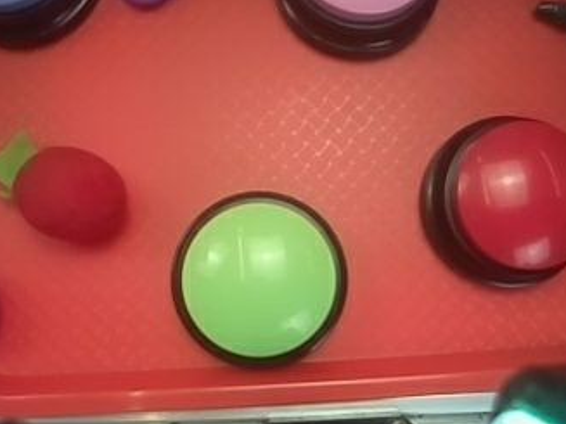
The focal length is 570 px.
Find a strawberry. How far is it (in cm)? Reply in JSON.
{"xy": [73, 192], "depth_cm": 26.9}
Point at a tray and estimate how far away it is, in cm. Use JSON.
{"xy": [281, 109], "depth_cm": 30.9}
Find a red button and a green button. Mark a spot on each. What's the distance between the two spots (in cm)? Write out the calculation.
Red button: pixel (513, 196), depth ≈ 26.6 cm
Green button: pixel (262, 276), depth ≈ 26.6 cm
Gap across the image ≈ 12.3 cm
Depth gap = 26.6 - 26.6 = 0.0 cm
Total distance = √(gap across the image² + depth gap²) = √(12.3² + 0.0²) = 12.3 cm
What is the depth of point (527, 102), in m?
0.312
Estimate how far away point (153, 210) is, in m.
0.304
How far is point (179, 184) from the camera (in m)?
0.305
